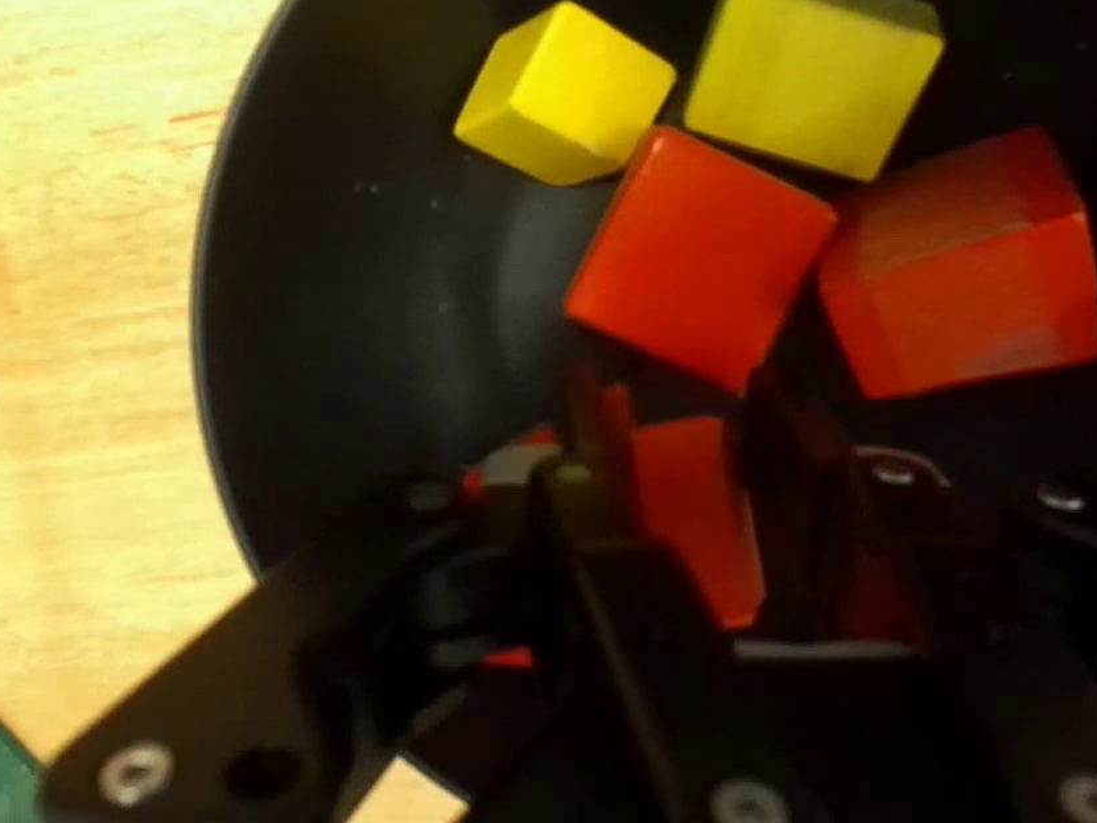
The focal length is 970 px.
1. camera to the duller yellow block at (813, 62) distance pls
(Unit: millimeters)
Maybe 161 millimeters.
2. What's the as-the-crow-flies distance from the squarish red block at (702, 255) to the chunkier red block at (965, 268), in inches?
Around 1.6 inches, point to point.
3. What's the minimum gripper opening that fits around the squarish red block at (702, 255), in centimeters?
Maybe 3.5 centimeters.
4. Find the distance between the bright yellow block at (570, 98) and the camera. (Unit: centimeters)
16.2 centimeters from the camera.
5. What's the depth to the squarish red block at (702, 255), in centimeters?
About 16.2 centimeters from the camera.
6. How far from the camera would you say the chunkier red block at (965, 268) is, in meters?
The chunkier red block at (965, 268) sits about 0.157 meters away.
